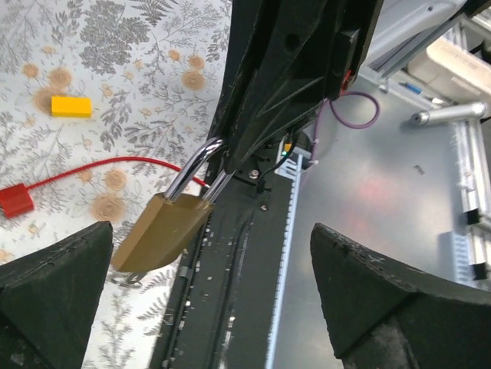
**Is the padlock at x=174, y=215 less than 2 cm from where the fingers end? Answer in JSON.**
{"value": false}

